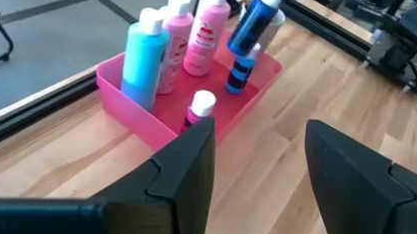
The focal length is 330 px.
What left-right shift would put the TCP in line with the teal bottle at (146,59) in m?
Left: 0.117 m.
The tiny dark red bottle at (200,109) sits on which side of the fingers, left or right?
Left.
Distance of the blue bottle at (250,26) from the gripper fingertips in m?
~0.301 m.
In gripper-forward terms, how far away is the tiny dark red bottle at (200,109) from the tips in m?
~0.269 m.
How much approach distance remains between the fingertips and the teal bottle at (146,59) in m?
~0.293 m.
